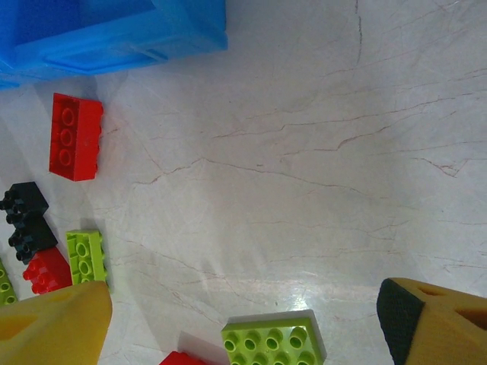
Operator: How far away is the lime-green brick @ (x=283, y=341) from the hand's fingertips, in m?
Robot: 0.120 meters
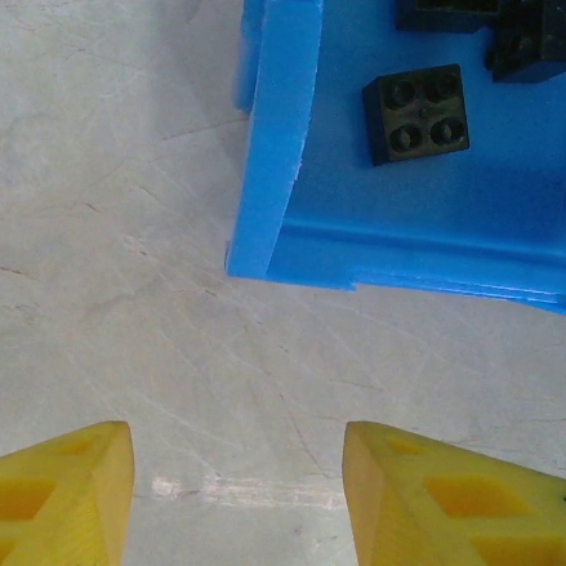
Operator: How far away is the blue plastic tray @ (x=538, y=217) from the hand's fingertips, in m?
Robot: 0.176 meters
